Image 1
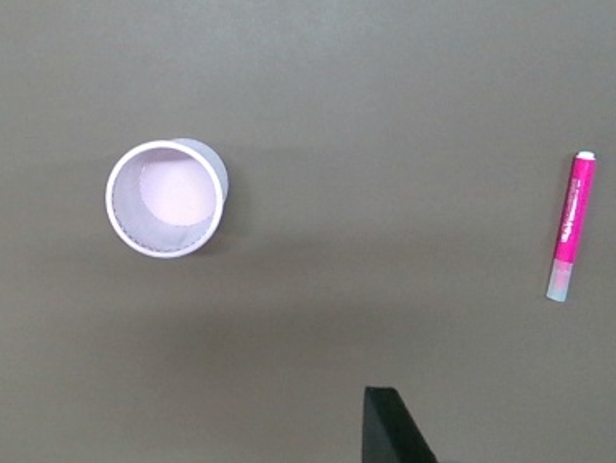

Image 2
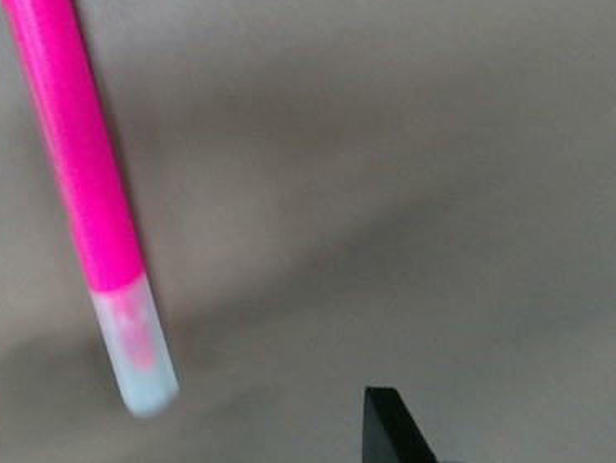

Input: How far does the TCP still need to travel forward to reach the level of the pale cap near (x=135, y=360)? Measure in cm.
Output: 0.7
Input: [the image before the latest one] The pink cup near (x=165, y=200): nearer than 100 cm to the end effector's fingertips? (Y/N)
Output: Y
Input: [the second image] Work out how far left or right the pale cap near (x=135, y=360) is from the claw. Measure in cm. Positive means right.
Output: -1.2
